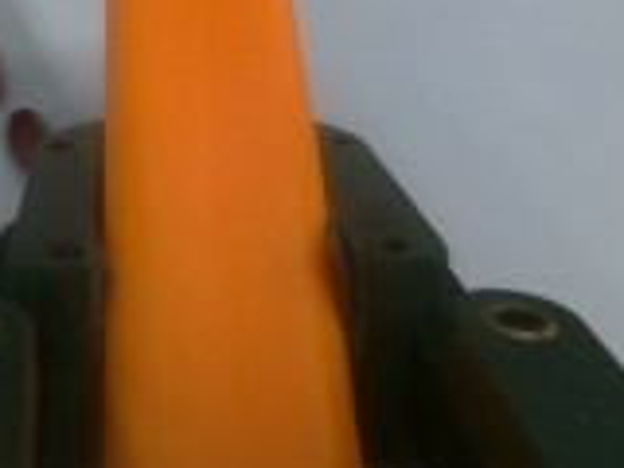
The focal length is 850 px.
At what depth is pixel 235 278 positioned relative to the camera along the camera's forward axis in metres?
0.079

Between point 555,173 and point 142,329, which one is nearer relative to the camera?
point 142,329

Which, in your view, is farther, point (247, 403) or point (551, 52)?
point (551, 52)

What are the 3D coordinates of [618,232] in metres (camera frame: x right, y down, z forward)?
(0.065, -0.001, 0.205)

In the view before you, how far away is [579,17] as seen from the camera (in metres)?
0.240

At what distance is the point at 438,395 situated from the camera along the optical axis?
0.078 meters

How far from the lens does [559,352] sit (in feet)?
0.237

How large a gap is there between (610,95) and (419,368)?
0.167m

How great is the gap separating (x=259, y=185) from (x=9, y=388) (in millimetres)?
32

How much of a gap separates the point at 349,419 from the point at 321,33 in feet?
0.451

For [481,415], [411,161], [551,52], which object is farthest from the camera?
[551,52]

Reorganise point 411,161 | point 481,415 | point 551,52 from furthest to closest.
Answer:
point 551,52 > point 411,161 > point 481,415

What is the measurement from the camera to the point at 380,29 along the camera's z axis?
20.9 cm

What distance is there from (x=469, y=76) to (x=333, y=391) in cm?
14.9

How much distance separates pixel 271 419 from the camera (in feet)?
0.244

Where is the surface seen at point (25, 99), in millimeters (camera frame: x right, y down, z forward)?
(-56, -26, 159)

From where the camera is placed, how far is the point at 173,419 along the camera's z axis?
73mm

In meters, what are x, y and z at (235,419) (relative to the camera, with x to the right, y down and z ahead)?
(-0.007, 0.016, 0.074)

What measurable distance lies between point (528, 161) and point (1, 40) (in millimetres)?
120

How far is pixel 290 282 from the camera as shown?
0.080 m

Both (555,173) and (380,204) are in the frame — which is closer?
(380,204)

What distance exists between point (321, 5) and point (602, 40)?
80 mm

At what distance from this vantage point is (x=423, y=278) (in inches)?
3.17
